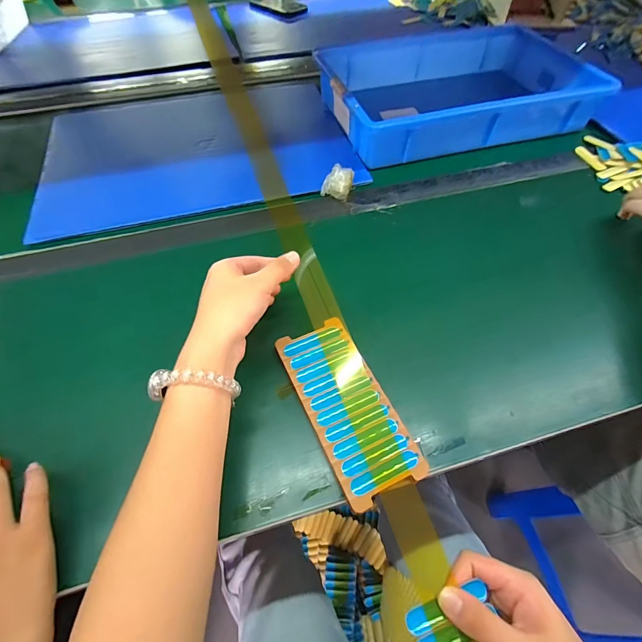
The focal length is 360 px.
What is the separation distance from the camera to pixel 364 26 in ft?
3.174

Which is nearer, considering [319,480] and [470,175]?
[319,480]

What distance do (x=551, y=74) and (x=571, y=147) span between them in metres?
0.188

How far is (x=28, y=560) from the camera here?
0.253 m

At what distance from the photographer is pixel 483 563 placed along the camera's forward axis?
0.262m

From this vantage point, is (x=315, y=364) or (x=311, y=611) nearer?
(x=315, y=364)

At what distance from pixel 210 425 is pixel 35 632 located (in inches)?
6.79

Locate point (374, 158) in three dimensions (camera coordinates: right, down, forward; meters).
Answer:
(0.082, -0.251, 0.558)

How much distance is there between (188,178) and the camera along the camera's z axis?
629mm

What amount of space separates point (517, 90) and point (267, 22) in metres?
0.709

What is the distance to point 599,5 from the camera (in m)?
0.983

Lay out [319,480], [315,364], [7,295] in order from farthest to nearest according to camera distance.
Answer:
[7,295] → [315,364] → [319,480]

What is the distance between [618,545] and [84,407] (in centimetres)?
74.2

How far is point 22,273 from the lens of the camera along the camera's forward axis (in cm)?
46.0

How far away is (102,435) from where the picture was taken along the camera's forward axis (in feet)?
1.244

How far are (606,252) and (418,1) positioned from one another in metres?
0.970

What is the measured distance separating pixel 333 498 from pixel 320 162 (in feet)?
1.710

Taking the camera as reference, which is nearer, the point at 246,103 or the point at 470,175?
the point at 246,103

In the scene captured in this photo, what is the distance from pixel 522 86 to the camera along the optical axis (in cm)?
72.6

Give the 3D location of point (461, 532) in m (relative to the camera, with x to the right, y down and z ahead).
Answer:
(0.199, 0.299, 0.511)

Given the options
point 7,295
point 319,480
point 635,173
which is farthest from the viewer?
point 635,173

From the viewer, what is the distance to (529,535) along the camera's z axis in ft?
2.777

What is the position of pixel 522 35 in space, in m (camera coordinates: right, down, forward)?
(0.389, -0.551, 0.698)
